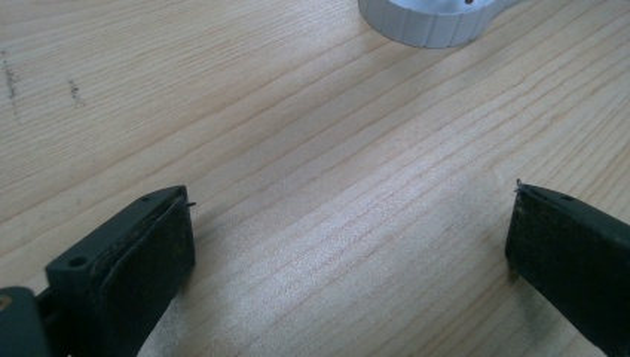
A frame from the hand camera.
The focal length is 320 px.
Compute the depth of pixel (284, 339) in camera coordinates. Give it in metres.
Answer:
0.086 metres
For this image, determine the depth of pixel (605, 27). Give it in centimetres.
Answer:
13.7 centimetres
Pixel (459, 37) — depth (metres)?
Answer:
0.130 metres
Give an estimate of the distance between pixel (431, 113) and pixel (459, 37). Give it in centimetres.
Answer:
3.9 centimetres
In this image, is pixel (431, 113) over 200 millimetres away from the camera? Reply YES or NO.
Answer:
NO
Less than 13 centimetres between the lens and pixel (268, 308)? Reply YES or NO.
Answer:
YES
